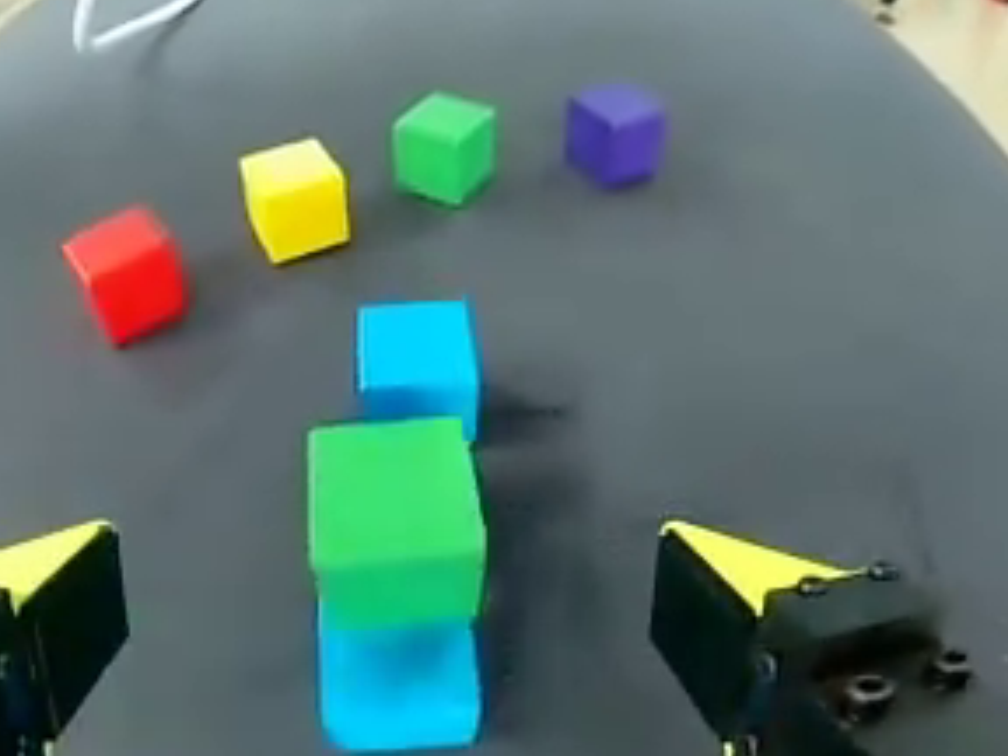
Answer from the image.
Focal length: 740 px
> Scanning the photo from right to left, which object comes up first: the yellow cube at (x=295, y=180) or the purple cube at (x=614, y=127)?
The purple cube.
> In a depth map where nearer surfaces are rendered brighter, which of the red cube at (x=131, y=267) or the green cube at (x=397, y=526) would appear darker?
The red cube.
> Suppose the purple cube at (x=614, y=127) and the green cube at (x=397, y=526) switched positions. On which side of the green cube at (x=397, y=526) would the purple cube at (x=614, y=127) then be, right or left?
Left.
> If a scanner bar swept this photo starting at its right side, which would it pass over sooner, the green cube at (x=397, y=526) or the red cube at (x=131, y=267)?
The green cube.
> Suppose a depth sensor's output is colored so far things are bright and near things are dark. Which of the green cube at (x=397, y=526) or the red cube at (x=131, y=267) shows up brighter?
The red cube.
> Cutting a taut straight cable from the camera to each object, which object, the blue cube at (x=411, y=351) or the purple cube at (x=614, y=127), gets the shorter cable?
The blue cube.
